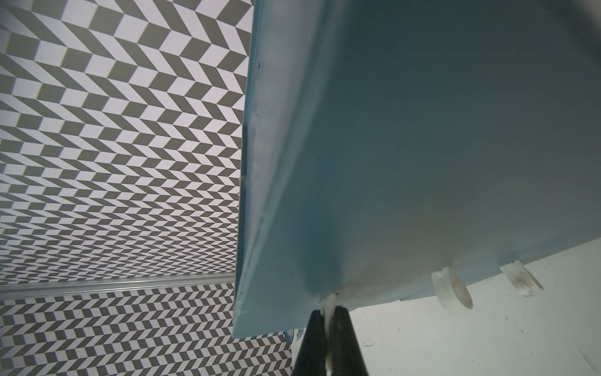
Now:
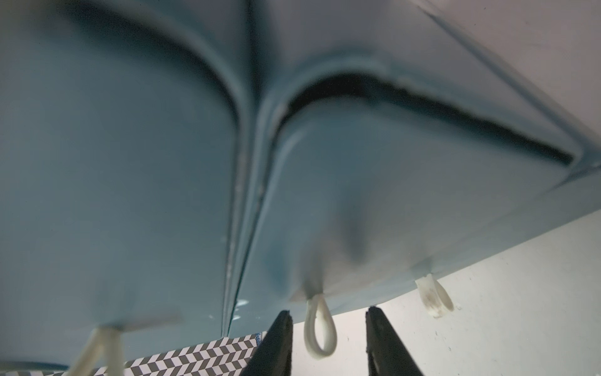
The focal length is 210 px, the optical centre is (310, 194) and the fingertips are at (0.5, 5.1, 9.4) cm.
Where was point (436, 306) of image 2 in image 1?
[527, 286]
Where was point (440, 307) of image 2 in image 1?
[531, 287]
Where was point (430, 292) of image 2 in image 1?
[520, 275]
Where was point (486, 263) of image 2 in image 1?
[584, 248]
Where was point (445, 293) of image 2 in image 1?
[532, 276]
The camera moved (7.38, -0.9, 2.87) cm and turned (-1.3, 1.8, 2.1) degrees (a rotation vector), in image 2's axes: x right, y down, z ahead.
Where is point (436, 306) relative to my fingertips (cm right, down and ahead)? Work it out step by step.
Match in image 1: (527, 286)
Lens distortion: small
Without the rotation = (527, 286) rotated by (1.3, -1.8, -2.1) degrees = (515, 270)
Parallax in x = 515 - 436 = 79 px
Pixels from centre = 515 - 310 = 205 px
Depth = (focal length * move right - pixels from centre * move ahead) / parallax = (210 * 7.38 - 205 * 2.87) / 79 = (1549.8 - 588.35) / 79 = 961.45 / 79 = 12.2 cm
Right of the camera ~ 7.3 cm
Down from the camera ~ 6.0 cm
Offset = (right, down, depth) - fingertips = (7.3, 6.0, 12.2) - (0.5, 5.1, 9.4) = (6.8, 0.9, 2.8) cm
Between the fingers? no
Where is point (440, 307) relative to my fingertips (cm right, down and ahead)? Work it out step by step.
Match in image 1: (531, 287)
Lens distortion: small
Without the rotation = (531, 287) rotated by (1.3, -1.8, -2.1) degrees = (519, 271)
Parallax in x = 519 - 440 = 79 px
Pixels from centre = 519 - 310 = 209 px
Depth = (focal length * move right - pixels from centre * move ahead) / parallax = (210 * 7.38 - 209 * 2.87) / 79 = (1549.8 - 599.83) / 79 = 949.97 / 79 = 12.0 cm
Right of the camera ~ 7.4 cm
Down from the camera ~ 6.0 cm
Offset = (right, down, depth) - fingertips = (7.4, 6.0, 12.0) - (0.5, 5.1, 9.4) = (6.9, 0.9, 2.6) cm
Between the fingers? no
